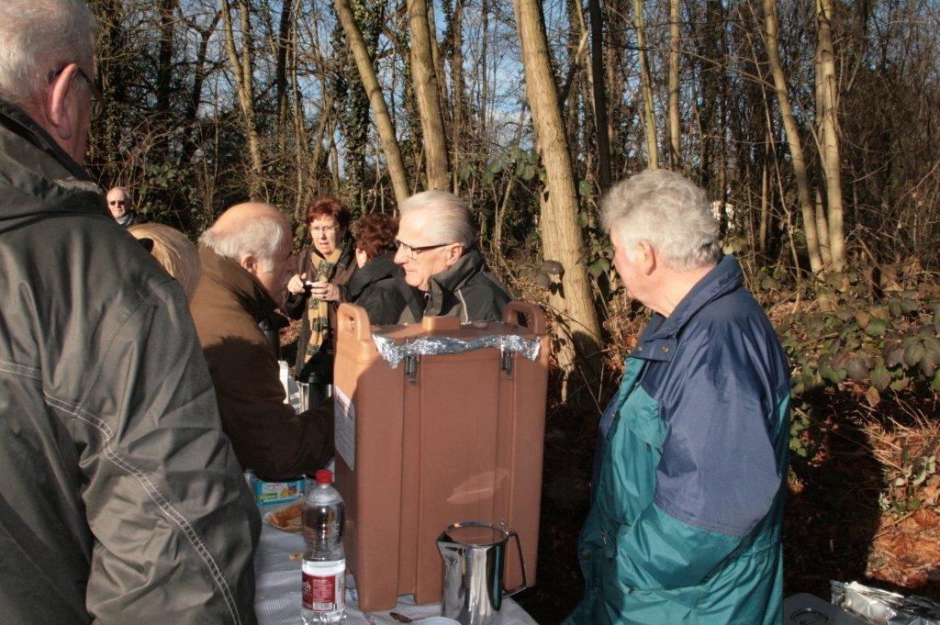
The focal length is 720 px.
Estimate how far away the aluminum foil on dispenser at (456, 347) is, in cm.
150.7
